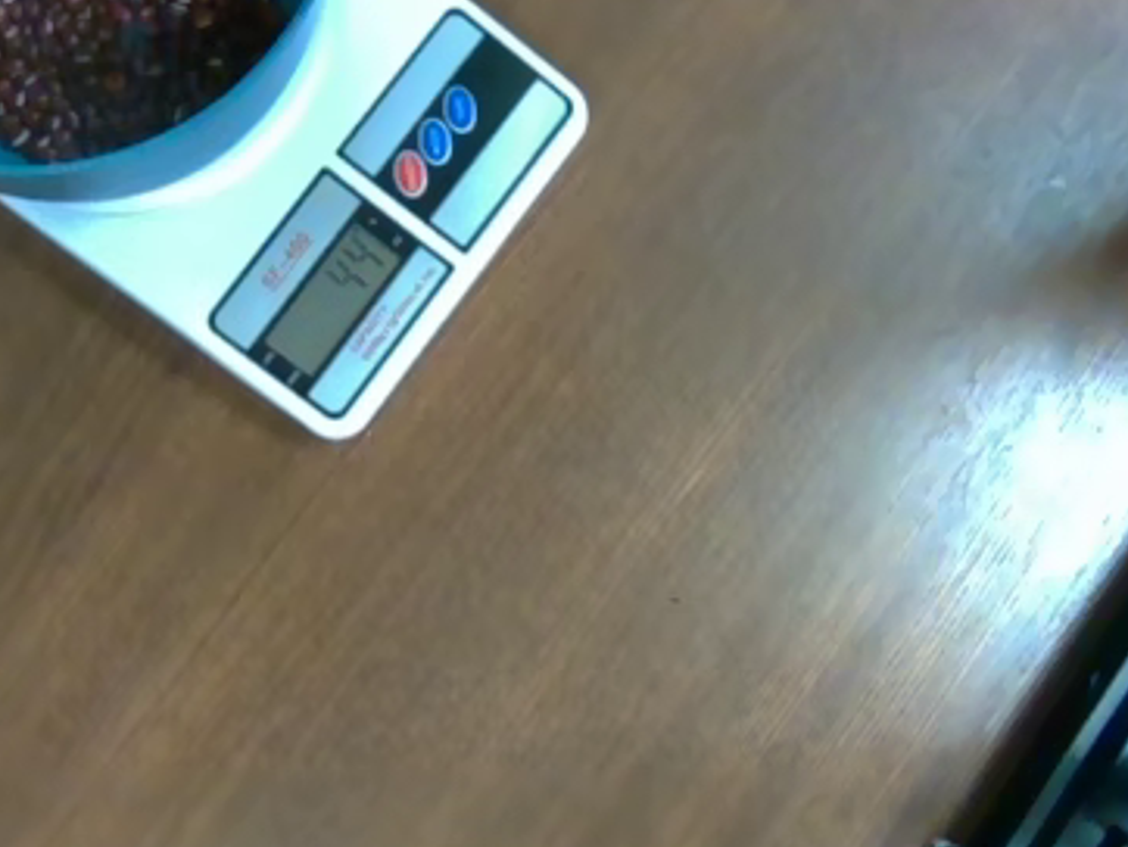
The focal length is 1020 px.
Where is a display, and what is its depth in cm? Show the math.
Position in the image: (338, 294)
Edges: (287, 361), (380, 240)
Span in pixels = √((380 − 287)² + (361 − 240)²) = 153 px
Physical span ≈ 5.2 cm
Depth = focal length × physical span ÷ span in pixels = 1020 × 5.2 ÷ 153 = 34.7 cm
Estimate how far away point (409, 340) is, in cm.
34.7
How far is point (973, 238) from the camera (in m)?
0.375
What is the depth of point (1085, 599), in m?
0.366
